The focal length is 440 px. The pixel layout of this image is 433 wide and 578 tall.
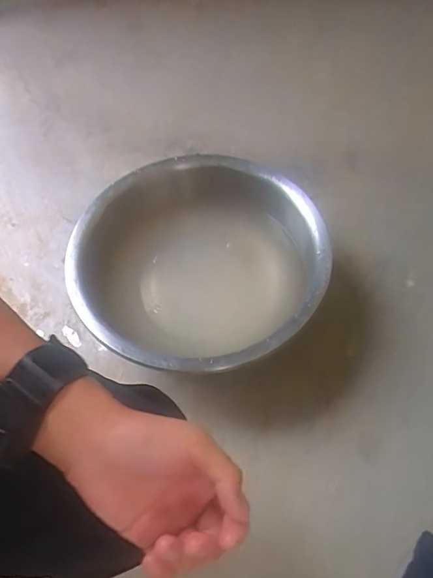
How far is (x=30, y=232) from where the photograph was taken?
764mm

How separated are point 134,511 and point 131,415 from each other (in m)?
0.06

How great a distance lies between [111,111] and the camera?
2.966 ft

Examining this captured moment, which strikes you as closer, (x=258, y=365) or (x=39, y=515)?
(x=39, y=515)

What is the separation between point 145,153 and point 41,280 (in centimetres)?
31.2

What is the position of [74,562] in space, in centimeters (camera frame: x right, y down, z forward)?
(-10.9, 20.8, 33.6)

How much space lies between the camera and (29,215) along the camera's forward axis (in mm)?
778

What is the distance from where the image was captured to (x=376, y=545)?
1.717 ft

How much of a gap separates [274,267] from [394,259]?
195 mm

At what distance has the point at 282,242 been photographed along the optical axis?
0.66 meters

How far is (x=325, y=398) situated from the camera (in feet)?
1.96

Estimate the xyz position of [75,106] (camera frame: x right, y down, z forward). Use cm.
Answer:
(-29.3, -38.1, 91.8)

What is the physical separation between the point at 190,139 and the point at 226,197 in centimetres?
28.9

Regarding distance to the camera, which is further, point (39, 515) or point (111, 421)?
point (39, 515)

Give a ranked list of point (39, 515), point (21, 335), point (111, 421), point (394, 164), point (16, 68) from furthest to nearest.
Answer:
point (394, 164)
point (16, 68)
point (39, 515)
point (21, 335)
point (111, 421)

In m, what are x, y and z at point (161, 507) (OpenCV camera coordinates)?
(-0.035, 0.141, 0.283)

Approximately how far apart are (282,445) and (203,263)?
11.55 inches

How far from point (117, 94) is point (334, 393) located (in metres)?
0.73

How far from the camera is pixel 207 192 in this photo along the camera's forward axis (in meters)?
0.67

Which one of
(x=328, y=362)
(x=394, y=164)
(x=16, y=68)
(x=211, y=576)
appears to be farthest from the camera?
(x=394, y=164)

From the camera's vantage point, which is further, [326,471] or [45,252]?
[45,252]

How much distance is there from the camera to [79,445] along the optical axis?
0.881ft

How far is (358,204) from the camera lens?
2.777 ft
